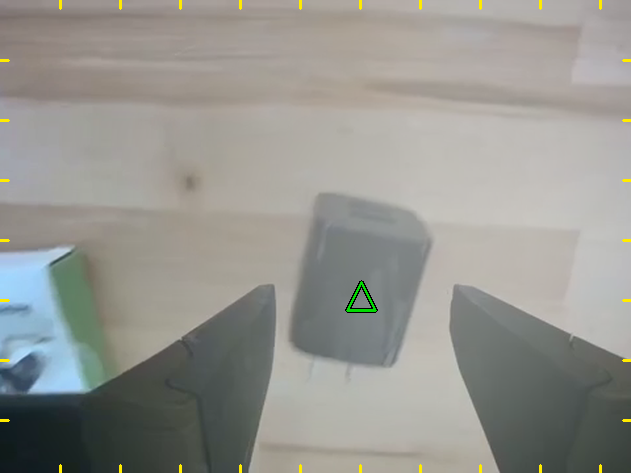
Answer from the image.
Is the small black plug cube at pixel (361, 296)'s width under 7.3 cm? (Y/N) Y
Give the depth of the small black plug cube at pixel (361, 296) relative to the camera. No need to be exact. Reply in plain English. Roughly 12 cm from the viewpoint.
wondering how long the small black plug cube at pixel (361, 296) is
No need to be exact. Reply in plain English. That's around 5 cm.
